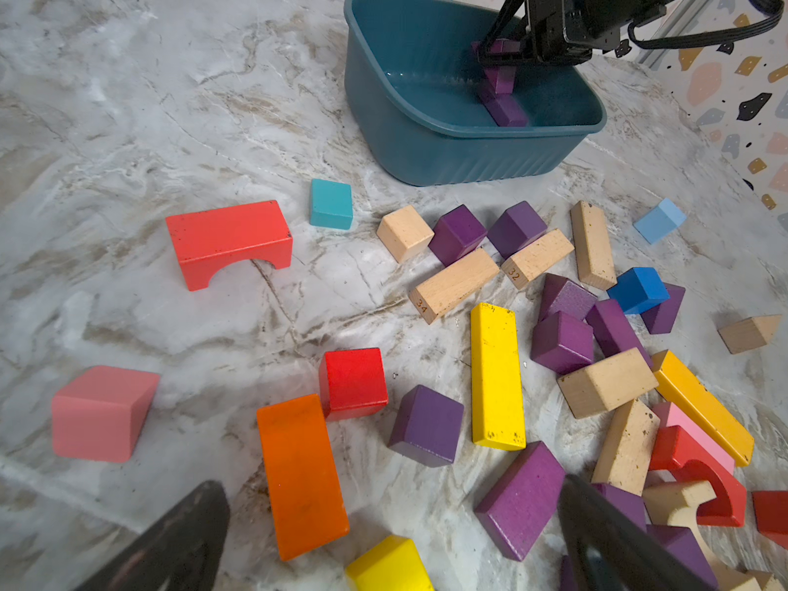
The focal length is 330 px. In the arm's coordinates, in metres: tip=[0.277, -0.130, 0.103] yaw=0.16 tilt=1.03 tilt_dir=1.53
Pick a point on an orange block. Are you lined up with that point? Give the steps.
Orange block: at (308, 509)
Going straight down, the gripper lands at: (340, 499)
Gap right in the image ≈ -0.018 m
Gap up in the image ≈ -0.004 m
Image right, in the arm's axes = (cos(yaw), sin(yaw)) = (cos(0.16), sin(0.16)) = (0.987, 0.159)
Image up, in the arm's axes = (-sin(yaw), cos(yaw)) = (-0.159, 0.987)
Move = gap right × image right + gap up × image up = -0.018 × (0.987, 0.159) + (-0.004) × (-0.159, 0.987) = (-0.017, -0.007) m
New position = tip + move = (0.277, -0.130) + (-0.017, -0.007) = (0.260, -0.137) m
Length of the move = √((-0.017)² + (-0.007)²) = 0.018 m
Lined up (within 0.02 m)? 0.018 < 0.02, so yes
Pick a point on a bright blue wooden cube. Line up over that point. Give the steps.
Bright blue wooden cube: at (640, 292)
Going straight down, the gripper lands at: (340, 499)
Gap right in the image ≈ 0.236 m
Gap up in the image ≈ 0.143 m
Image right, in the arm's axes = (cos(yaw), sin(yaw)) = (cos(0.16), sin(0.16)) = (0.987, 0.159)
Image up, in the arm's axes = (-sin(yaw), cos(yaw)) = (-0.159, 0.987)
Move = gap right × image right + gap up × image up = 0.236 × (0.987, 0.159) + 0.143 × (-0.159, 0.987) = (0.210, 0.179) m
New position = tip + move = (0.277, -0.130) + (0.210, 0.179) = (0.487, 0.049) m
Length of the move = √(0.210² + 0.179²) = 0.276 m
Lined up to begin with (within 0.02 m)? 0.276 ≥ 0.02, so no
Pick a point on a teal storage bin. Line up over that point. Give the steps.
Teal storage bin: at (436, 140)
Going straight down, the gripper lands at: (340, 499)
Gap right in the image ≈ 0.041 m
Gap up in the image ≈ 0.209 m
Image right, in the arm's axes = (cos(yaw), sin(yaw)) = (cos(0.16), sin(0.16)) = (0.987, 0.159)
Image up, in the arm's axes = (-sin(yaw), cos(yaw)) = (-0.159, 0.987)
Move = gap right × image right + gap up × image up = 0.041 × (0.987, 0.159) + 0.209 × (-0.159, 0.987) = (0.007, 0.213) m
New position = tip + move = (0.277, -0.130) + (0.007, 0.213) = (0.284, 0.083) m
Length of the move = √(0.007² + 0.213²) = 0.213 m
Lined up to begin with (within 0.02 m)? 0.213 ≥ 0.02, so no
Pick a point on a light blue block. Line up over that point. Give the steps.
Light blue block: at (331, 195)
Going straight down, the gripper lands at: (340, 499)
Gap right in the image ≈ -0.025 m
Gap up in the image ≈ 0.171 m
Image right, in the arm's axes = (cos(yaw), sin(yaw)) = (cos(0.16), sin(0.16)) = (0.987, 0.159)
Image up, in the arm's axes = (-sin(yaw), cos(yaw)) = (-0.159, 0.987)
Move = gap right × image right + gap up × image up = -0.025 × (0.987, 0.159) + 0.171 × (-0.159, 0.987) = (-0.052, 0.165) m
New position = tip + move = (0.277, -0.130) + (-0.052, 0.165) = (0.225, 0.035) m
Length of the move = √((-0.052)² + 0.165²) = 0.173 m
Lined up to begin with (within 0.02 m)? 0.173 ≥ 0.02, so no
